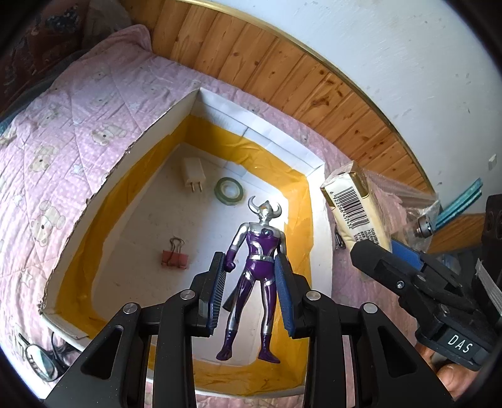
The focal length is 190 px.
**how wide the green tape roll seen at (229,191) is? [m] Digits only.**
0.048

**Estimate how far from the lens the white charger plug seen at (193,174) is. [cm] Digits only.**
27.8

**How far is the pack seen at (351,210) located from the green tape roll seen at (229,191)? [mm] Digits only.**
232

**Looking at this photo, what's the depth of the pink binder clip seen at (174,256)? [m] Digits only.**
0.220

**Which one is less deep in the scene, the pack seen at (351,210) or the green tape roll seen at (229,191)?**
pack

